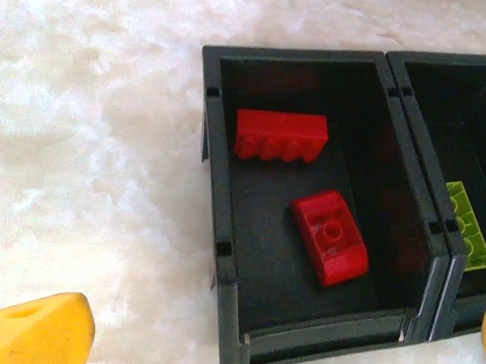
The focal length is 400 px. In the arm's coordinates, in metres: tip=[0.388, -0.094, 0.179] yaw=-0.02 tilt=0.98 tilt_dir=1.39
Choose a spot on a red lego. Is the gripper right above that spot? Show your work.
Red lego: at (332, 238)
Going straight down, the gripper lands at: (229, 352)
Error right in the image ≈ 0.063 m
Error up in the image ≈ 0.070 m
Image right, in the arm's axes = (cos(yaw), sin(yaw)) = (cos(-0.02), sin(-0.02)) = (1.000, -0.020)
Image up, in the arm's axes = (-sin(yaw), cos(yaw)) = (0.020, 1.000)
Move = error right × image right + error up × image up = 0.063 × (1.000, -0.020) + 0.070 × (0.020, 1.000) = (0.064, 0.069) m
Goal = tip + move = (0.388, -0.094) + (0.064, 0.069) = (0.452, -0.025) m
Length of the move = √(0.064² + 0.069²) = 0.094 m
Lined up (within 0.02 m)? 0.094 ≥ 0.02, so no
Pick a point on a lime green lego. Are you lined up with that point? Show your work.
Lime green lego: at (481, 259)
Going straight down, the gripper lands at: (229, 352)
Error right in the image ≈ 0.174 m
Error up in the image ≈ 0.064 m
Image right, in the arm's axes = (cos(yaw), sin(yaw)) = (cos(-0.02), sin(-0.02)) = (1.000, -0.020)
Image up, in the arm's axes = (-sin(yaw), cos(yaw)) = (0.020, 1.000)
Move = error right × image right + error up × image up = 0.174 × (1.000, -0.020) + 0.064 × (0.020, 1.000) = (0.175, 0.061) m
Goal = tip + move = (0.388, -0.094) + (0.175, 0.061) = (0.563, -0.033) m
Length of the move = √(0.175² + 0.061²) = 0.185 m
Lined up (within 0.02 m)? 0.185 ≥ 0.02, so no
